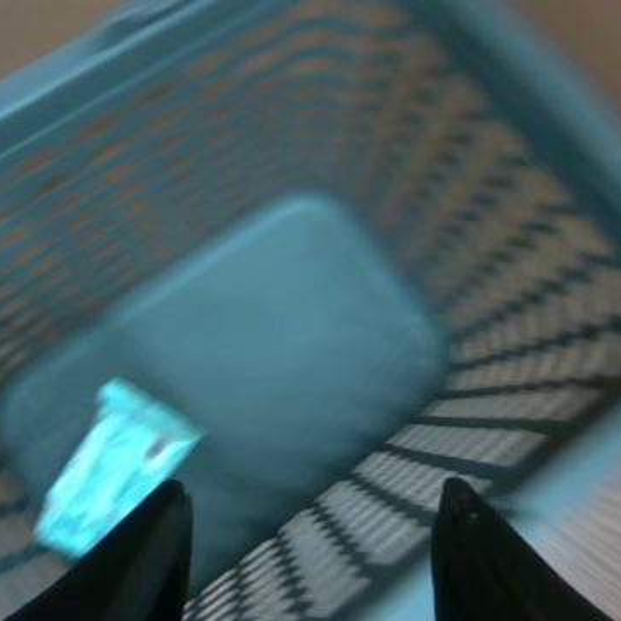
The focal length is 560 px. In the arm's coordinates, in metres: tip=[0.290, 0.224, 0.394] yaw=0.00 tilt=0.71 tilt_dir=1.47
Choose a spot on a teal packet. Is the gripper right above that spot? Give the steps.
Teal packet: at (137, 445)
Going straight down, the gripper lands at: (259, 465)
Gap right in the image ≈ -0.096 m
Gap up in the image ≈ 0.014 m
Image right, in the arm's axes = (cos(yaw), sin(yaw)) = (cos(0.00), sin(0.00)) = (1.000, 0.000)
Image up, in the arm's axes = (-sin(yaw), cos(yaw)) = (0.000, 1.000)
Move = gap right × image right + gap up × image up = -0.096 × (1.000, 0.000) + 0.014 × (0.000, 1.000) = (-0.096, 0.014) m
New position = tip + move = (0.290, 0.224) + (-0.096, 0.014) = (0.194, 0.238) m
Distance to move = √((-0.096)² + 0.014²) = 0.097 m
Lined up (within 0.02 m)? 0.097 ≥ 0.02, so no
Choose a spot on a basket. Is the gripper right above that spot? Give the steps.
Basket: at (275, 213)
Going straight down, the gripper lands at: (259, 465)
Gap right in the image ≈ 0.007 m
Gap up in the image ≈ 0.223 m
Image right, in the arm's axes = (cos(yaw), sin(yaw)) = (cos(0.00), sin(0.00)) = (1.000, 0.000)
Image up, in the arm's axes = (-sin(yaw), cos(yaw)) = (0.000, 1.000)
Move = gap right × image right + gap up × image up = 0.007 × (1.000, 0.000) + 0.223 × (0.000, 1.000) = (0.007, 0.223) m
New position = tip + move = (0.290, 0.224) + (0.007, 0.223) = (0.297, 0.447) m
Distance to move = √(0.007² + 0.223²) = 0.223 m
Lined up (within 0.02 m)? 0.223 ≥ 0.02, so no
